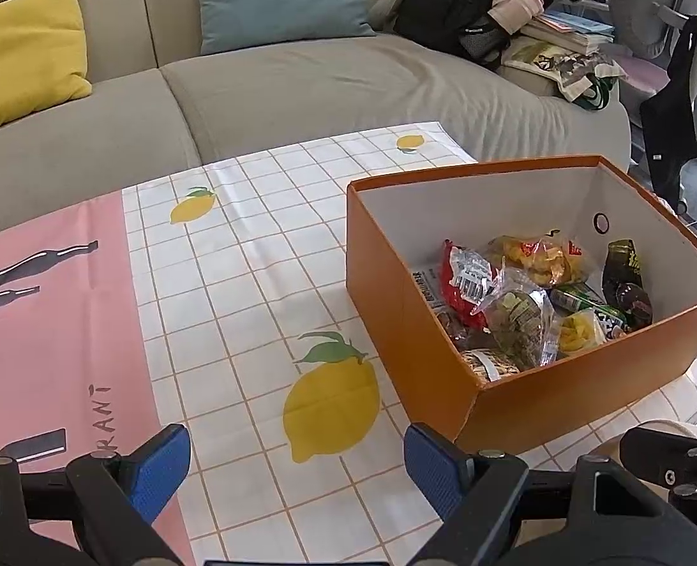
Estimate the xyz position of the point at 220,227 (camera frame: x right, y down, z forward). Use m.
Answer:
(-0.143, -0.064, 0.521)

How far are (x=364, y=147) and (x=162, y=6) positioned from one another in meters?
0.829

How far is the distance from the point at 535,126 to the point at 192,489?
35.75 inches

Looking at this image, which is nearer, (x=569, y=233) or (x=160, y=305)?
(x=160, y=305)

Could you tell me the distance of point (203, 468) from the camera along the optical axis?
30.9 cm

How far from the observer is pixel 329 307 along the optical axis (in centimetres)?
43.1

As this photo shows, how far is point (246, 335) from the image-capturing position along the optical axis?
1.326 feet

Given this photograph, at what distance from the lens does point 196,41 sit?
1098 mm

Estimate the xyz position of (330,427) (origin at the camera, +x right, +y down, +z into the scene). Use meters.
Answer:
(-0.012, 0.106, 0.339)

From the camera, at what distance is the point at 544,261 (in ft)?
1.367

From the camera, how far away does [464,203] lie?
0.425 meters

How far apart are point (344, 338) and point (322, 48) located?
85.0 centimetres

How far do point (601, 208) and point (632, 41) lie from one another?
961 mm

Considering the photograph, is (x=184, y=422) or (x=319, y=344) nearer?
(x=184, y=422)

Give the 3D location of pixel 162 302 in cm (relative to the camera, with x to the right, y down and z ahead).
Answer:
(-17.8, 1.7, 43.1)

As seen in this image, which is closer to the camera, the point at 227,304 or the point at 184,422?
the point at 184,422

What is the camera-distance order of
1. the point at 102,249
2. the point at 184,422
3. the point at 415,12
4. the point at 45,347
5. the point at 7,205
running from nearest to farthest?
the point at 184,422 < the point at 45,347 < the point at 102,249 < the point at 7,205 < the point at 415,12

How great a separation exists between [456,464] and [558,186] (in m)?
0.425

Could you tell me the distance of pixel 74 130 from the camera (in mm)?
735

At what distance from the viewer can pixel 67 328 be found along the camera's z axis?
40.3 cm

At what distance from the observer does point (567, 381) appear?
0.263 m

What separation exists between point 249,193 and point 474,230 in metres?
0.282

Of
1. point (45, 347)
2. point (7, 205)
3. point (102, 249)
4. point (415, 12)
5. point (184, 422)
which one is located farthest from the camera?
point (415, 12)
